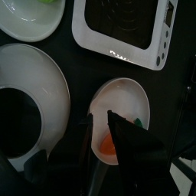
From this vantage point, how far off is point (151, 158), in inches? Round it. Digits only.
3
